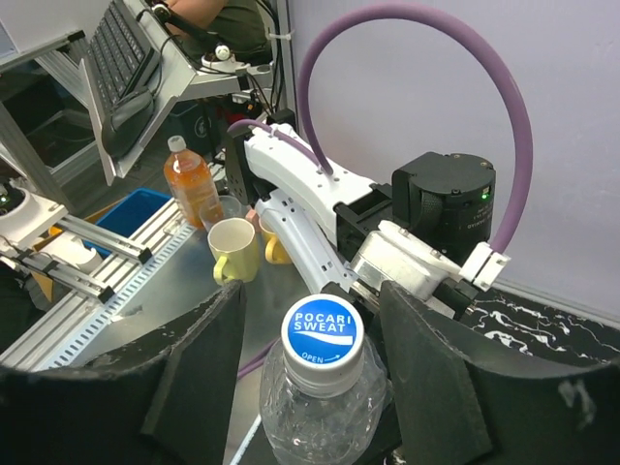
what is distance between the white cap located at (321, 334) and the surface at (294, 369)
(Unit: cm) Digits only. 1.5
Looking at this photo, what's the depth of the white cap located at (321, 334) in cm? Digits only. 13.1
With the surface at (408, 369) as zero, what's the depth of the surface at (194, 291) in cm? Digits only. 63.4
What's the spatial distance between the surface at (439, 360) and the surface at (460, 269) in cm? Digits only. 13.0
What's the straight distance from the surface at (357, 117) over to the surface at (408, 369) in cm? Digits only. 63.5
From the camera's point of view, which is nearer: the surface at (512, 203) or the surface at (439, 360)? surface at (439, 360)
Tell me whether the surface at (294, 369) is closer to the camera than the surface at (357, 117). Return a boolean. true
